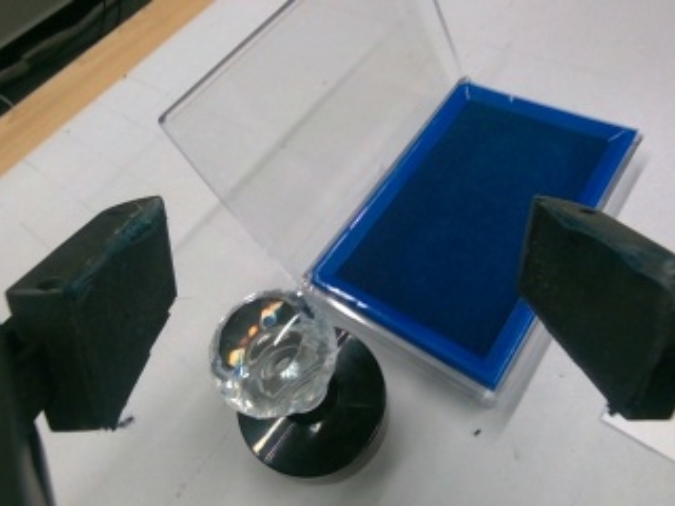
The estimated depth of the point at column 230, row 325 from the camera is 4.7 inches.
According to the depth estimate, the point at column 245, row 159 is 6.6 inches from the camera.
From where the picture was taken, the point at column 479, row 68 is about 10.3 inches away.
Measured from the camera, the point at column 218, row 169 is 6.3 inches away.
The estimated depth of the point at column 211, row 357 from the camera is 4.7 inches.
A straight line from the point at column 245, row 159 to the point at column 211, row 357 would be 3.1 inches long.
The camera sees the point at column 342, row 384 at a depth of 6.1 inches.
